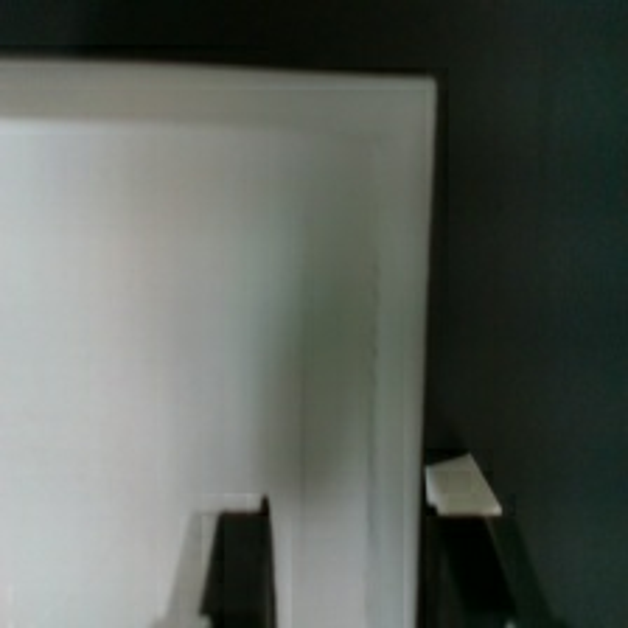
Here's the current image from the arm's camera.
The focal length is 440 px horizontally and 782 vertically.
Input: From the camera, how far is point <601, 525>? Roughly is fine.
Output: 8 in.
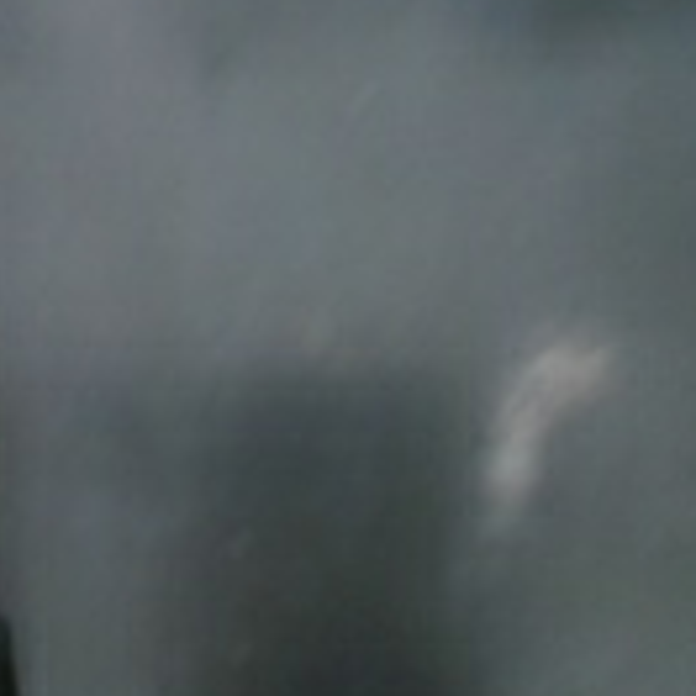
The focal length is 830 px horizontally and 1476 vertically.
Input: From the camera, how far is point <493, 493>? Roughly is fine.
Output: 5 in.
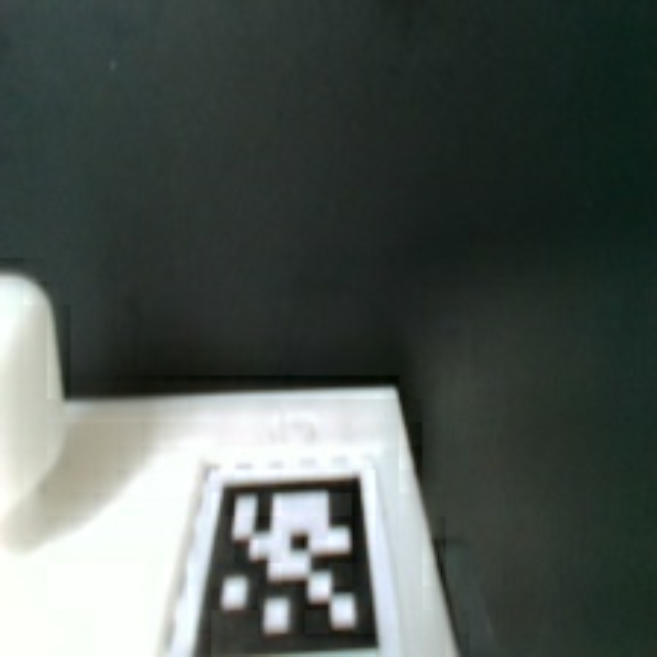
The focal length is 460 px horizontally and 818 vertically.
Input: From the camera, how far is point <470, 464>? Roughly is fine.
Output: 4 in.
